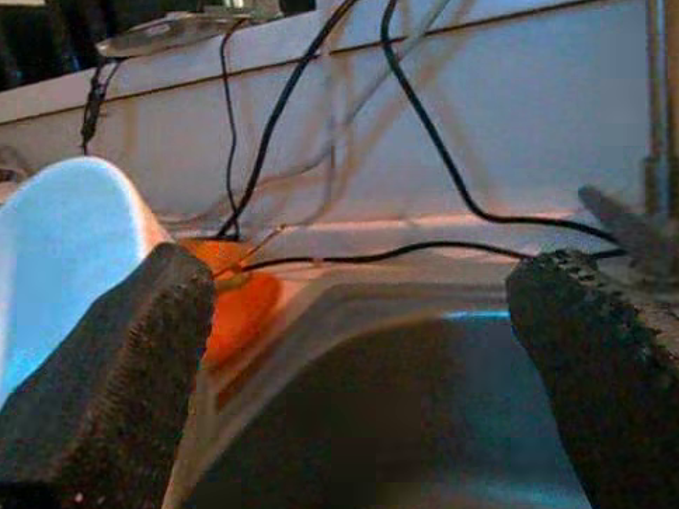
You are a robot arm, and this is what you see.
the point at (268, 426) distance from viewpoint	37.1 centimetres
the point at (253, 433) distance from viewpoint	35.9 centimetres
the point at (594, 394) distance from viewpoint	7.9 centimetres
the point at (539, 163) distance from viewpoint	45.9 centimetres
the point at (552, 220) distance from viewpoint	43.2 centimetres
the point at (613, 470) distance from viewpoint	7.5 centimetres
